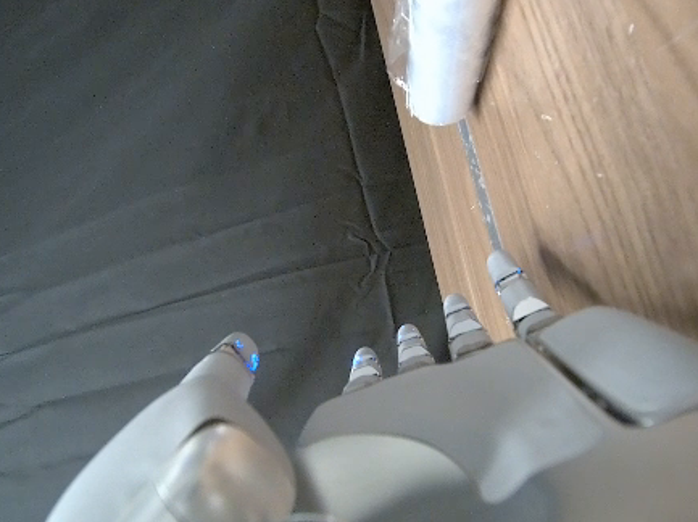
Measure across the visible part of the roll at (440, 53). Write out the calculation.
Real span ≈ 4.4 cm
Edge pixels: (407, 53), (487, 53)
Span in the image = 487 − 407 = 80 px
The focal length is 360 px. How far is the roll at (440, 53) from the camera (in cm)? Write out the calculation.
Depth = focal length × real span / span in the image = 360 × 4.4 / 80 = 19.8 cm
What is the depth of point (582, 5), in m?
0.127
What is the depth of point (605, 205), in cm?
13.6
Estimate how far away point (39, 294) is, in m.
0.593
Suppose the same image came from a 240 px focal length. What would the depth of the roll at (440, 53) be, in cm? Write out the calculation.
Depth = focal length × real span / span in the image = 240 × 4.4 / 80 = 13.2 cm
